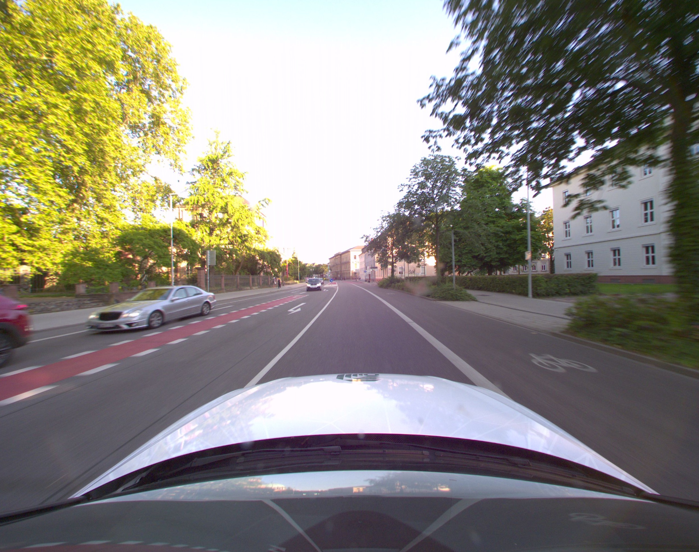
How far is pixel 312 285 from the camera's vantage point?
3179 centimetres

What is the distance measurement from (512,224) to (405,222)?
1445 centimetres

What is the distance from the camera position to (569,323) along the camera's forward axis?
6527mm

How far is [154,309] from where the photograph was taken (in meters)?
8.72

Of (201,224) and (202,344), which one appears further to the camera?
(201,224)

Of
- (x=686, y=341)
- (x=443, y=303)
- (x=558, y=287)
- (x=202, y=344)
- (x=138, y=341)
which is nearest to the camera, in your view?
(x=686, y=341)

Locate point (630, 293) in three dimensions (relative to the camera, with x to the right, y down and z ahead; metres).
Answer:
(6.18, 0.41, 5.84)

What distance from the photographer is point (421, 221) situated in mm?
19358

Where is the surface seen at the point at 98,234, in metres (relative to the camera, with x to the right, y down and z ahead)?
(-30.17, -4.69, 30.86)

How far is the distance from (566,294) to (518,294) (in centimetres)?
256

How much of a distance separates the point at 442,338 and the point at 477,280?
19525mm

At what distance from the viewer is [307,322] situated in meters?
8.92

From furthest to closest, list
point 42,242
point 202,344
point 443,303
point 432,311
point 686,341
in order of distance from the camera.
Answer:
point 42,242, point 443,303, point 432,311, point 202,344, point 686,341

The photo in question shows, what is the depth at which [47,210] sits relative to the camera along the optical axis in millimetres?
21897

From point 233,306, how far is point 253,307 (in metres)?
2.52

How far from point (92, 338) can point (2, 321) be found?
294cm

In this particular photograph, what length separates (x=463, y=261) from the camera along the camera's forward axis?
3014 cm

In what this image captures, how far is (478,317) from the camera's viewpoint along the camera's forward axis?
31.2ft

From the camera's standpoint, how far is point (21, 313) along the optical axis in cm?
540

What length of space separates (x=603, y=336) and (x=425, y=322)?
14.0ft

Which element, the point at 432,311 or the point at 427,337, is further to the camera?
the point at 432,311

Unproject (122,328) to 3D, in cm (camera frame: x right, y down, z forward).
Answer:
(-710, 164, 802)

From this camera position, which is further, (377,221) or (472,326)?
(377,221)
